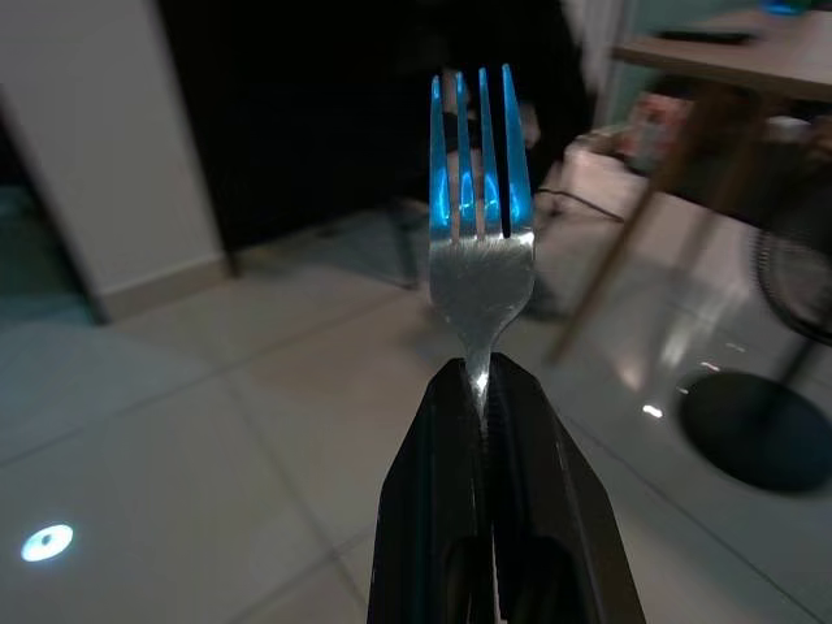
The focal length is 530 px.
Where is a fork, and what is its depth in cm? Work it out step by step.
Pixel: (481, 265)
Opposite edges: (429, 248), (533, 248)
Size in pixels = 533 − 429 = 104 px
Physical size ≈ 2.3 cm
Depth = focal length × physical size ÷ size in pixels = 530 × 2.3 ÷ 104 = 11.7 cm
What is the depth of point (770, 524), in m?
0.911
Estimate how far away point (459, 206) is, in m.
0.123
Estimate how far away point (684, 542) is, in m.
0.888
